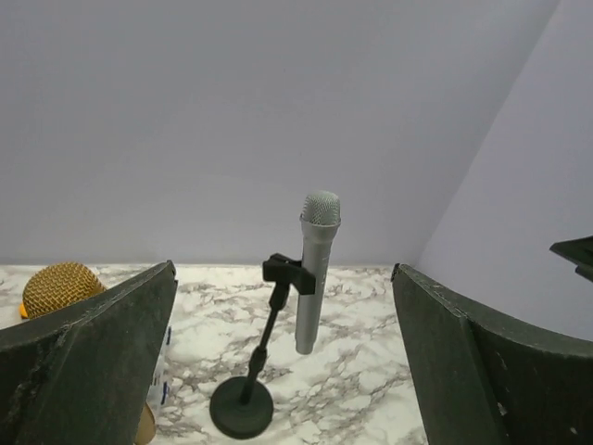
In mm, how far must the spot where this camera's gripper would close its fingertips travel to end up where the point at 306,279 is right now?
310

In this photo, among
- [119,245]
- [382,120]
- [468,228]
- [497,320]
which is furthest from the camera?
[468,228]

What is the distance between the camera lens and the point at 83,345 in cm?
8.7

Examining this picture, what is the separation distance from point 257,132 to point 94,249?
44.8cm

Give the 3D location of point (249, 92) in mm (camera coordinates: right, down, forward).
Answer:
(-99, -271, 730)

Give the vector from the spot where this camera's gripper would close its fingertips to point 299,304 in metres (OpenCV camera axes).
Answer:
(0.007, 0.085, 0.337)

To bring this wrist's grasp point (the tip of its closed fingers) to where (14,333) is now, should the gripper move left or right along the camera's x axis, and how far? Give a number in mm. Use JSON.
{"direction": "left", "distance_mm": 57}

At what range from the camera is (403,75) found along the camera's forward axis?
825 millimetres

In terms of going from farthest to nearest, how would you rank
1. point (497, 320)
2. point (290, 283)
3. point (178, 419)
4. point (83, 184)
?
1. point (83, 184)
2. point (178, 419)
3. point (290, 283)
4. point (497, 320)

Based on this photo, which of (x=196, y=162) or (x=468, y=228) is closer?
(x=196, y=162)

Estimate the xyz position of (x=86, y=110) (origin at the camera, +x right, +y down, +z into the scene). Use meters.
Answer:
(-0.384, -0.210, 0.649)

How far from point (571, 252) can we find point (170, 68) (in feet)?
2.300

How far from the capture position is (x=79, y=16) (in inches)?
22.36

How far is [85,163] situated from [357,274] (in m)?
0.752

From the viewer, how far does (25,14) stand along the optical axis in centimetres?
54.6

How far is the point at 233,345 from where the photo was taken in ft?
2.418

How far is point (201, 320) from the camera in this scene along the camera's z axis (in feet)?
2.519

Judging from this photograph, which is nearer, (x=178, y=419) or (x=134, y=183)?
(x=178, y=419)

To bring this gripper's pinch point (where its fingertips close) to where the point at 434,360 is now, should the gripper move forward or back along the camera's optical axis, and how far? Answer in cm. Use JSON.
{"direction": "back", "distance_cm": 4.5}

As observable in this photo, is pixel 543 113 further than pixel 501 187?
No

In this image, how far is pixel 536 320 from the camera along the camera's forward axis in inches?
34.52

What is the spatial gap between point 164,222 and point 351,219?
495mm

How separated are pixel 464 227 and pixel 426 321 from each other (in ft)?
3.506

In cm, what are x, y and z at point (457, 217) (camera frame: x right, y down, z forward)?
(48.3, -2.9, 110.3)

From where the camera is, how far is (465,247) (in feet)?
3.511

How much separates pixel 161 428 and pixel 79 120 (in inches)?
21.62

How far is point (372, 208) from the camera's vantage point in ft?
3.373
